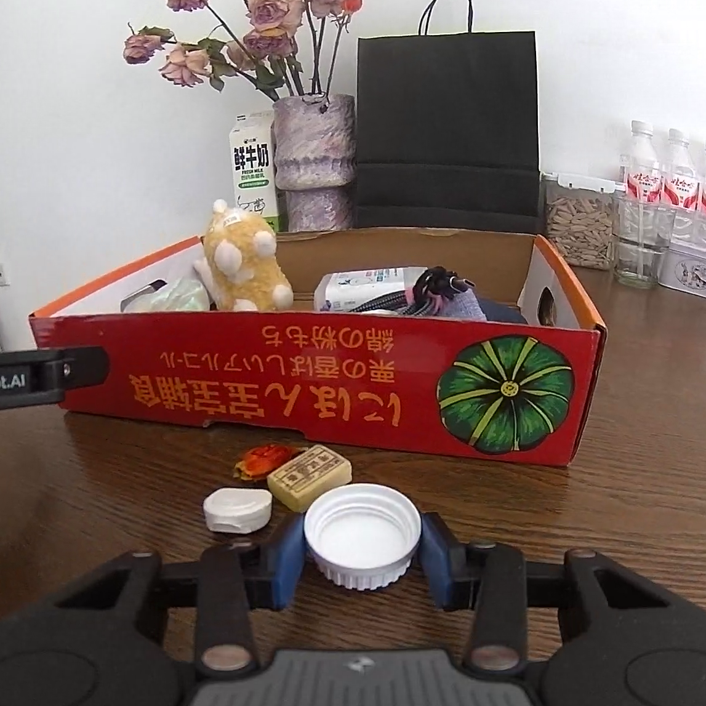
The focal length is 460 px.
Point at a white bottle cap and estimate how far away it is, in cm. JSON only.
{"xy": [362, 533], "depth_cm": 14.6}
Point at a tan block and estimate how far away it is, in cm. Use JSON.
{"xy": [309, 476], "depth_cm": 19.4}
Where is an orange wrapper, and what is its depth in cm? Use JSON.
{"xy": [258, 460], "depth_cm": 20.3}
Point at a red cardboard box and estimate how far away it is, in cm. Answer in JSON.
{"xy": [300, 364], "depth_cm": 20.6}
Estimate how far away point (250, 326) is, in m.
0.20
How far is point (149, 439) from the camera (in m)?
0.24
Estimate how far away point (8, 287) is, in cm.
119.9
